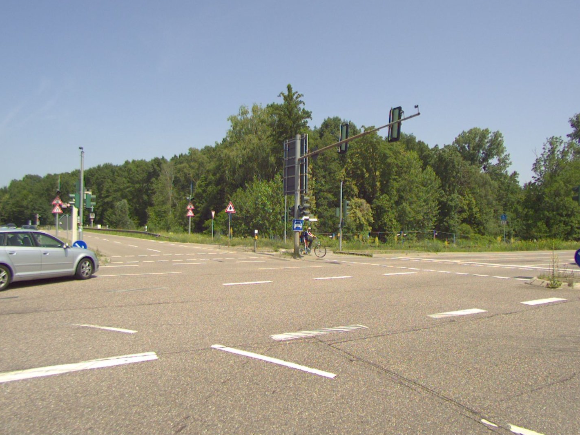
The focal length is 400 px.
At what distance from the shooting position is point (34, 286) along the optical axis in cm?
921

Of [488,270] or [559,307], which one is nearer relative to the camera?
[559,307]

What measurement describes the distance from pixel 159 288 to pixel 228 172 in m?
57.1

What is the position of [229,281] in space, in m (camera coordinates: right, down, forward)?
(-1.62, 1.64, 10.59)

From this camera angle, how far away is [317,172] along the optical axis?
67849 millimetres

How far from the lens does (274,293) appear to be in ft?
29.2

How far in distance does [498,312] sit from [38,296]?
8.76 meters

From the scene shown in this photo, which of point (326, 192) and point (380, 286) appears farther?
point (326, 192)

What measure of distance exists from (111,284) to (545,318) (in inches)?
353

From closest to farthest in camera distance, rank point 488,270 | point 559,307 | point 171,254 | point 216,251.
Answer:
point 559,307 → point 488,270 → point 171,254 → point 216,251

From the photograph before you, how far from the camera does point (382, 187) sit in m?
64.9

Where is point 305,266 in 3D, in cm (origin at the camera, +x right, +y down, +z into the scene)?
(58, 182, 1569)

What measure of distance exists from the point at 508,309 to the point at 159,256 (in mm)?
15760

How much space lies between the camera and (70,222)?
2215 centimetres

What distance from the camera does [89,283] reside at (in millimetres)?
9935

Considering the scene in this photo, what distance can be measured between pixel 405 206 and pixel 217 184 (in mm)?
33194

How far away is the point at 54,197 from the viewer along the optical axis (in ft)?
115

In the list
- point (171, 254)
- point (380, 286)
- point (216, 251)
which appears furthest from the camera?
point (216, 251)

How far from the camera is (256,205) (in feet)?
148

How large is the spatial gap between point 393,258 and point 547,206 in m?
55.2

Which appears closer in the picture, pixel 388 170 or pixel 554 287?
pixel 554 287

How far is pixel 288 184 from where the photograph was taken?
23.2m

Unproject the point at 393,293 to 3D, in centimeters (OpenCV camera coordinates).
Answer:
(232, 164, 912)
